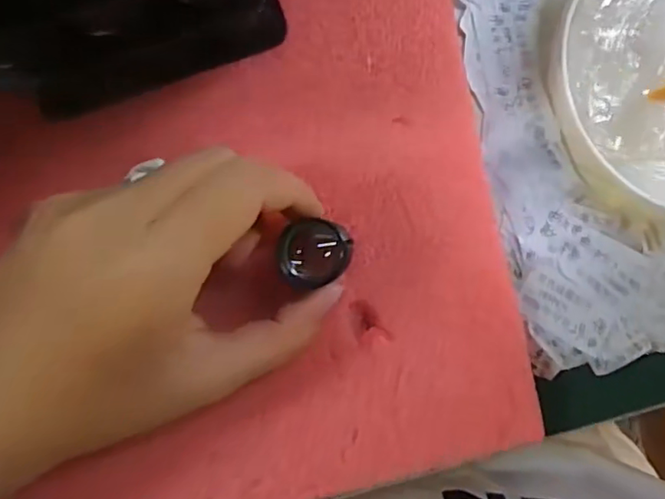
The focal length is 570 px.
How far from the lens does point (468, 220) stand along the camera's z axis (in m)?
0.215

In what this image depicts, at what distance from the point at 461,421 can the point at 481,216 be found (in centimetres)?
7.9

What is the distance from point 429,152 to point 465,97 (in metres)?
0.026

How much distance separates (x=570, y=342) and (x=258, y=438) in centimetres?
12.6

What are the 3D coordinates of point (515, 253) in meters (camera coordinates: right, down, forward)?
(0.073, 0.001, 0.221)

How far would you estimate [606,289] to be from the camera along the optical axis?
215 millimetres

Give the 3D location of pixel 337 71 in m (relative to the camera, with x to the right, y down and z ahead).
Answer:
(0.002, -0.071, 0.222)

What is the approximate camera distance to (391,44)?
21.9cm

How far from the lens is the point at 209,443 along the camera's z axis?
23.1 centimetres

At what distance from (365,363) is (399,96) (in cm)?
10.4

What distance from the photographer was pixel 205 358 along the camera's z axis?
18.7 centimetres

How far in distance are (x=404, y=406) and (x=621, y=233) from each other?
109mm

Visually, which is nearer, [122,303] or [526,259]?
[122,303]

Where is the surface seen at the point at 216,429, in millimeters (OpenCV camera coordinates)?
(-42, 67, 231)

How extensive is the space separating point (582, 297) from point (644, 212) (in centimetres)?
4.1

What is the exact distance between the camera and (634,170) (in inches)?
7.97

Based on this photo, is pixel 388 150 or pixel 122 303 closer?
pixel 122 303

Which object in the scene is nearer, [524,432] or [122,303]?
[122,303]

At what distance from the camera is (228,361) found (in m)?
0.194

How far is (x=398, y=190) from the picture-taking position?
219 millimetres

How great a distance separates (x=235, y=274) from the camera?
0.700 ft
